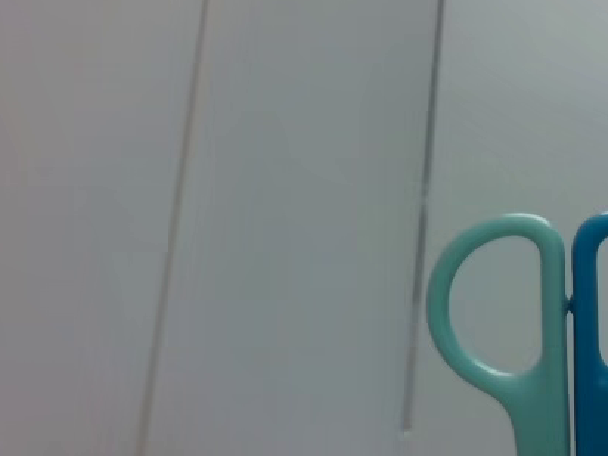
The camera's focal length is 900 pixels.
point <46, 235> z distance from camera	45.6 cm
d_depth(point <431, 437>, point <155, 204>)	32.0 cm
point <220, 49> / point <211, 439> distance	25.5 cm
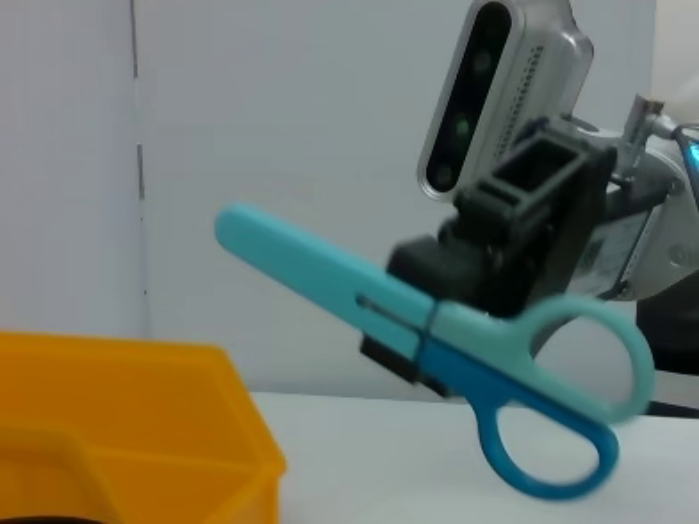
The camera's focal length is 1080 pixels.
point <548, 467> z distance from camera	70.3 cm
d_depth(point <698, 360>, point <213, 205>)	84.6 cm
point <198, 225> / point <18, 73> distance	21.8 cm
